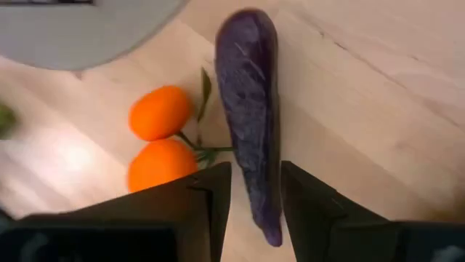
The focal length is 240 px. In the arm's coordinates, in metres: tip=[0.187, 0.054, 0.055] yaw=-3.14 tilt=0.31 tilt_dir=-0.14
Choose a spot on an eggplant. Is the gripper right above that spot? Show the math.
Eggplant: at (251, 109)
Going straight down, the gripper lands at: (263, 151)
Offset right in the image ≈ -0.007 m
Offset up in the image ≈ 0.025 m
Image right, in the arm's axes = (cos(yaw), sin(yaw)) = (cos(-3.14), sin(-3.14)) = (-1.000, -0.002)
Image up, in the arm's axes = (-sin(yaw), cos(yaw)) = (0.002, -1.000)
Move = offset right × image right + offset up × image up = -0.007 × (-1.000, -0.002) + 0.025 × (0.002, -1.000) = (0.007, -0.025) m
Goal = tip + move = (0.187, 0.054) + (0.007, -0.025) = (0.194, 0.029) m
Distance to move = √(0.007² + (-0.025)²) = 0.026 m
Lined up (within 0.02 m)? 0.026 ≥ 0.02, so no
